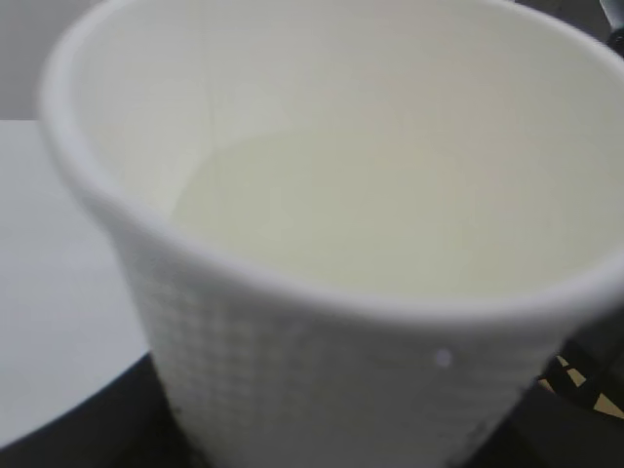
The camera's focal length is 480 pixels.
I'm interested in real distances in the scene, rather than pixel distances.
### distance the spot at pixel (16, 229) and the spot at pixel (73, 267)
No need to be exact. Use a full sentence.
A string stretched from the spot at pixel (16, 229) to the spot at pixel (73, 267) would measure 3 inches.

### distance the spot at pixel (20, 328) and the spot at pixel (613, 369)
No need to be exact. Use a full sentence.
A string stretched from the spot at pixel (20, 328) to the spot at pixel (613, 369) would measure 17 inches.

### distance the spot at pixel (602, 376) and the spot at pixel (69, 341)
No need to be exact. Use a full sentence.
A string stretched from the spot at pixel (602, 376) to the spot at pixel (69, 341) would measure 15 inches.

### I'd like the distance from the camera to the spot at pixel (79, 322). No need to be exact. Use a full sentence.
The z-distance from the camera to the spot at pixel (79, 322) is 14 inches.

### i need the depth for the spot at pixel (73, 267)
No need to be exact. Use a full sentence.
From the viewpoint of this photo, the spot at pixel (73, 267) is 16 inches away.

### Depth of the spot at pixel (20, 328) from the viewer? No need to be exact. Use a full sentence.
The distance between the lens and the spot at pixel (20, 328) is 13 inches.

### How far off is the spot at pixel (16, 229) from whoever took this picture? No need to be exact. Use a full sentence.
The distance from the camera to the spot at pixel (16, 229) is 17 inches.

